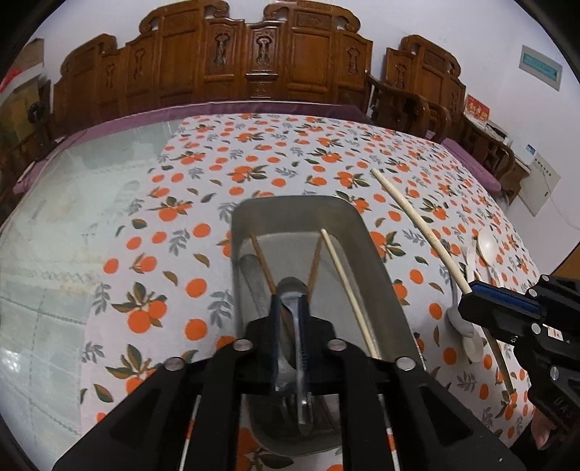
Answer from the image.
1. distance from camera to point (298, 251)?
approx. 23.7 centimetres
2. the depth at point (394, 233)?
approx. 27.6 centimetres
3. Point (364, 317) or point (278, 145): which one is farther away from the camera?
point (278, 145)
